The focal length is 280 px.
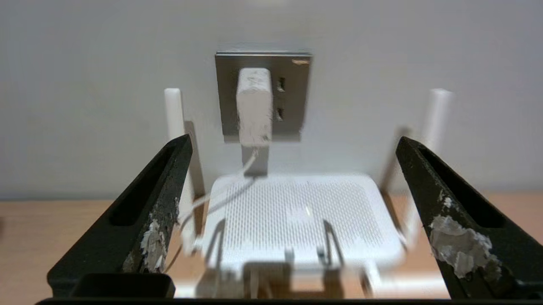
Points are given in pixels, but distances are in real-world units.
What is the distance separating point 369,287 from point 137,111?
0.295 metres

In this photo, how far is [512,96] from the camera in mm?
319

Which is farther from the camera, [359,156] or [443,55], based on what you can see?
[359,156]

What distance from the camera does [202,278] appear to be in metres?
0.283

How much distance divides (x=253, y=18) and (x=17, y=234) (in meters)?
0.390

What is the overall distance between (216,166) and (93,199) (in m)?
0.179

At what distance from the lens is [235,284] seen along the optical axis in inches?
11.05

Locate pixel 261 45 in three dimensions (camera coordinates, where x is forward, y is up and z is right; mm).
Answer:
(260, 105, -9)

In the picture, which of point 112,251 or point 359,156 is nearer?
point 112,251

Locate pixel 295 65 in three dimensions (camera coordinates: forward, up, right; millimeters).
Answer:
(260, 86, 24)

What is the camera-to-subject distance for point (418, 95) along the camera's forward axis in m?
0.308

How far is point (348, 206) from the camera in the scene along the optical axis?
31.8 cm

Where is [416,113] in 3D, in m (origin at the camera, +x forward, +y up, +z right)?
(0.322, 0.051, 0.172)

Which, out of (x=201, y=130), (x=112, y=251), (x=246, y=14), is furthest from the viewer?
(x=201, y=130)

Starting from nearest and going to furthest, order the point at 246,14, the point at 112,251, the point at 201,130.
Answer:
the point at 112,251, the point at 246,14, the point at 201,130

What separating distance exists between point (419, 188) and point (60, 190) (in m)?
0.416

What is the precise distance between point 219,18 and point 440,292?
327 millimetres

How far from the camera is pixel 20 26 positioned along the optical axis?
0.235 m

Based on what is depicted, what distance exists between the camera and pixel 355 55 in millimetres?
273

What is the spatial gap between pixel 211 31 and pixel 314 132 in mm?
156

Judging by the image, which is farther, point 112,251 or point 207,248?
point 207,248

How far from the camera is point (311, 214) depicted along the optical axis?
314mm

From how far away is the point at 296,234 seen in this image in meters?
0.296
